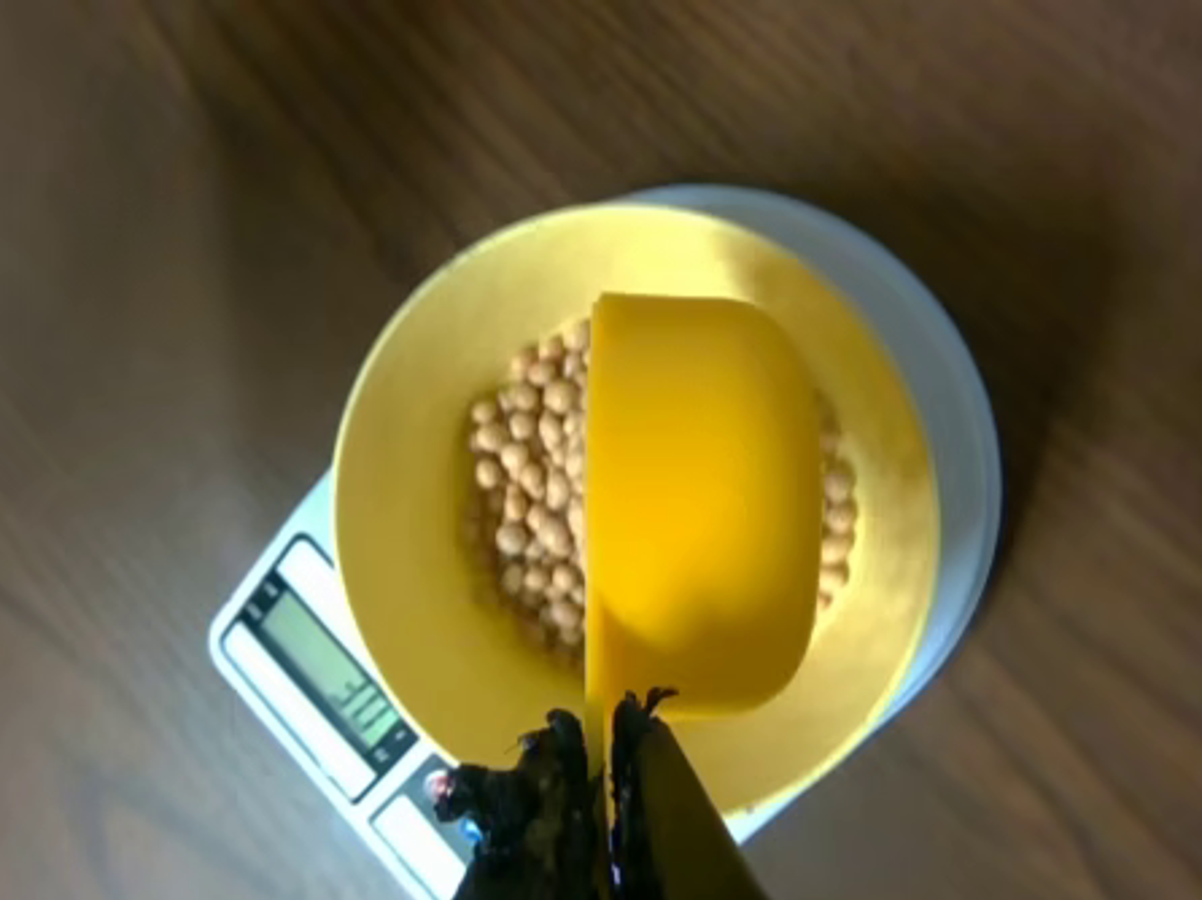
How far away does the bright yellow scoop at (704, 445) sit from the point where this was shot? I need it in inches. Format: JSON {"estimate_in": 4.4}
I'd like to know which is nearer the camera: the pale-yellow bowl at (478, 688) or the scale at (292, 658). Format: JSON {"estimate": "pale-yellow bowl"}
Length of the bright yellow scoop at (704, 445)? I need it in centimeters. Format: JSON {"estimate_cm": 5.7}
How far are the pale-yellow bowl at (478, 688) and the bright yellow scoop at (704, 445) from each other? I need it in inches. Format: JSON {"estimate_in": 4.1}
